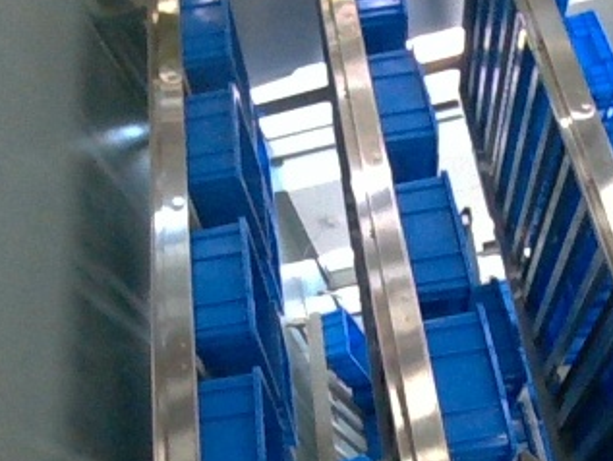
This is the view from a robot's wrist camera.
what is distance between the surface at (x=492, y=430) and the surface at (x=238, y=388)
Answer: 0.6 m
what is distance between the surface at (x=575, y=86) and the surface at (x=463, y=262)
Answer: 0.6 m
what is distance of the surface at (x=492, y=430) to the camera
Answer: 1.6 m
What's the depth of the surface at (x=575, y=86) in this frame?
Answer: 2.0 m
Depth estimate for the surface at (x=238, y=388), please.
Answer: 1.9 m
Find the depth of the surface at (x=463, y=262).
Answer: 1.9 m
